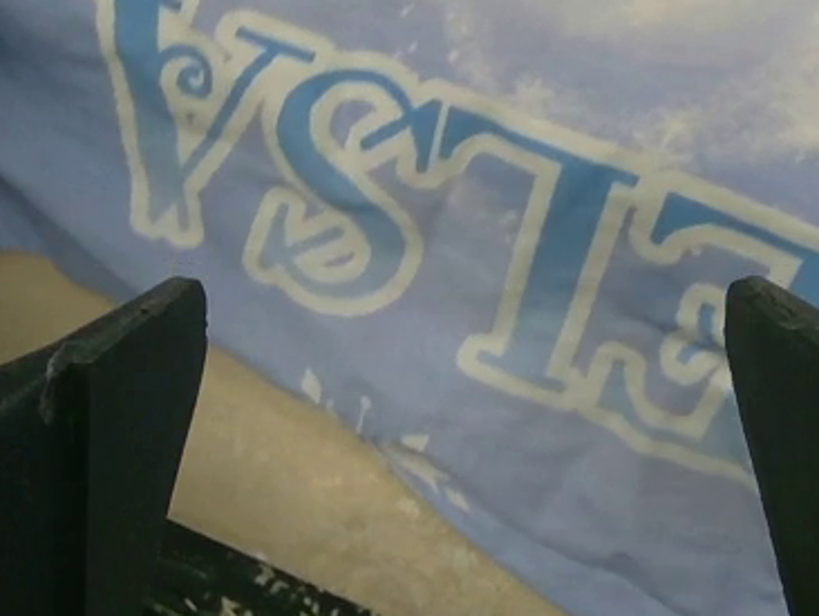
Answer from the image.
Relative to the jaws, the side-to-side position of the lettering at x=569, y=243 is 27mm to the right.
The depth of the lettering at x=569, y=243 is 228mm.
